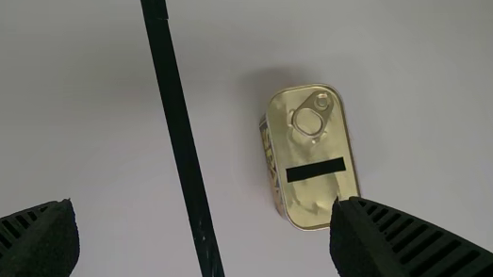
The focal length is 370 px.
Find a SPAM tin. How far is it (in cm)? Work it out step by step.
Pixel: (315, 156)
Edge pixels: (295, 87), (323, 228)
Size in the image = sqrt((323 - 295)^2 + (228 - 87)^2) = 144 px
Actual size ≈ 10.1 cm
Depth = focal length * actual size / size in the image = 370 * 10.1 / 144 = 26.0 cm
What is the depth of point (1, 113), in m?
0.295
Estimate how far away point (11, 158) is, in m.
0.295
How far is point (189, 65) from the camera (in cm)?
30.3
